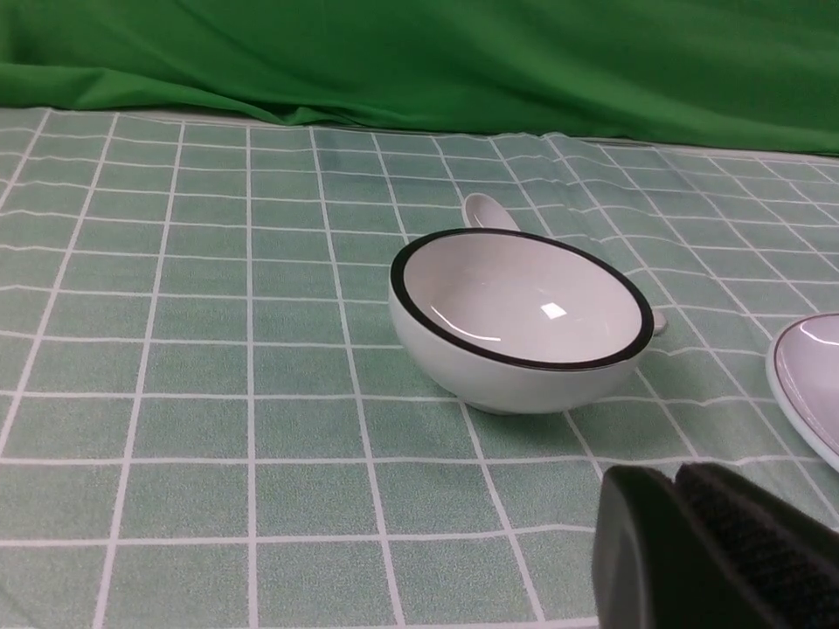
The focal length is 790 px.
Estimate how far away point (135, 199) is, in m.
0.483
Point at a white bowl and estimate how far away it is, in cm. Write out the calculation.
Position in the image: (520, 317)
Edges: (392, 321), (652, 321)
Size in the image = 652 − 392 = 260 px
Physical size ≈ 11.0 cm
Depth = focal length × physical size ÷ size in the image = 790 × 11.0 ÷ 260 = 33.4 cm
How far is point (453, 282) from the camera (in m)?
0.371
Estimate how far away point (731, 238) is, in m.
0.534
